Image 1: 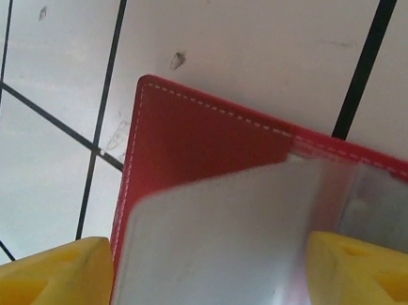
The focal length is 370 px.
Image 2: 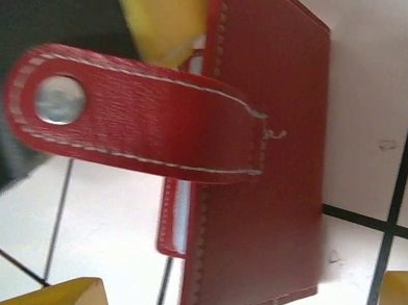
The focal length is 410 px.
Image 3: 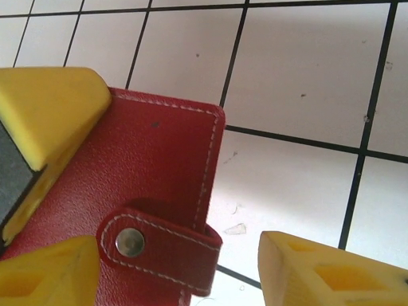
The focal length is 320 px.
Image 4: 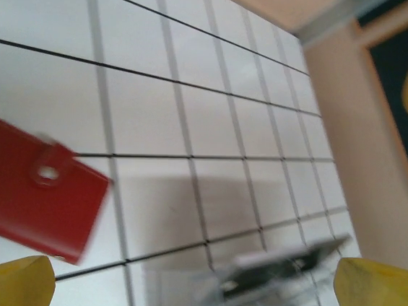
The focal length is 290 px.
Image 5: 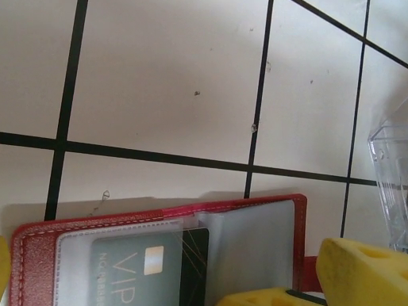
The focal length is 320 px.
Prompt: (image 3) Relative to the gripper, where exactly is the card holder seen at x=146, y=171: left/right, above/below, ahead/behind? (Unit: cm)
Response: 1.0 cm left, 1.2 cm up, 2.4 cm forward

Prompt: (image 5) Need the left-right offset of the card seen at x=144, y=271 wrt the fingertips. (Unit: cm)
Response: 0.7 cm left

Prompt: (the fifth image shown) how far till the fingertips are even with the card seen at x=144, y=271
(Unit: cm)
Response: approximately 2.0 cm

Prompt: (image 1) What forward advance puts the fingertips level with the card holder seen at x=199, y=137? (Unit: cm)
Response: approximately 4.0 cm

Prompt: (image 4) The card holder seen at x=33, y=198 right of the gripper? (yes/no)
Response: no

